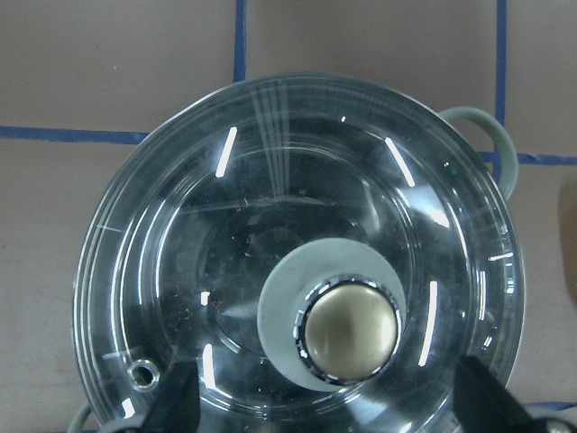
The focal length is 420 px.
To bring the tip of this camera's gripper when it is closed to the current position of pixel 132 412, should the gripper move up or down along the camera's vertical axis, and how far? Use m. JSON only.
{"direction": "down", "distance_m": 0.041}

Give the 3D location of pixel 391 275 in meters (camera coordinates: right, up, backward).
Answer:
(0.045, -0.027, -0.188)

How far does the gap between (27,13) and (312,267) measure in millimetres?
309

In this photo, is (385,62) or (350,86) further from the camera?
(385,62)

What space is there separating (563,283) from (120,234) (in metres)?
0.397

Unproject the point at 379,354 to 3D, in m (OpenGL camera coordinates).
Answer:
(0.034, -0.054, -0.162)

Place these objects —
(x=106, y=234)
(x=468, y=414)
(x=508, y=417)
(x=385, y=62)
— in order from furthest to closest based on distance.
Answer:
(x=385, y=62) > (x=106, y=234) > (x=468, y=414) > (x=508, y=417)

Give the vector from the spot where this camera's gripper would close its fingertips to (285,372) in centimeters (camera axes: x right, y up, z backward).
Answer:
(-1.5, -1.0, -2.2)

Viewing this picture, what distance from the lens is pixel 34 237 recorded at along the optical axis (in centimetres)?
32.2

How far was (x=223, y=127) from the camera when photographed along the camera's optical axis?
22.3cm

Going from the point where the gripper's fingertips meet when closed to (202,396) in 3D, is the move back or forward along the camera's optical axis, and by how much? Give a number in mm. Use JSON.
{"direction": "forward", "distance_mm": 87}

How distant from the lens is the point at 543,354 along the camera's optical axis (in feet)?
1.299

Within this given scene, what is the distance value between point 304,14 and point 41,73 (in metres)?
0.215

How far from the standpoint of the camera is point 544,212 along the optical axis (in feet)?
1.289

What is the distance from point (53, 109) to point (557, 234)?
1.491ft

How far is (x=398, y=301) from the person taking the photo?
0.182 metres

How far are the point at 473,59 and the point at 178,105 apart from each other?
0.870ft

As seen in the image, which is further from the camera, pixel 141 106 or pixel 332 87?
pixel 141 106

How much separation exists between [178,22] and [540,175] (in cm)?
35.1

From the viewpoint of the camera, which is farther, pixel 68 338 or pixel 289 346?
pixel 68 338

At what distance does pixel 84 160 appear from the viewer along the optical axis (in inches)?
12.86

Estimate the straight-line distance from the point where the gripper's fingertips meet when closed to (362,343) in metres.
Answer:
0.018

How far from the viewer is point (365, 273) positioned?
177 mm

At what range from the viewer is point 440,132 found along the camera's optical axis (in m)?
0.227

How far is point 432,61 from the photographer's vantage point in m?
0.372

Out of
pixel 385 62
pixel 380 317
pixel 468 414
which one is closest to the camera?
pixel 468 414

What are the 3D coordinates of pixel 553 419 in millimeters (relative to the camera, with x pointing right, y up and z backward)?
(64, -50, -102)
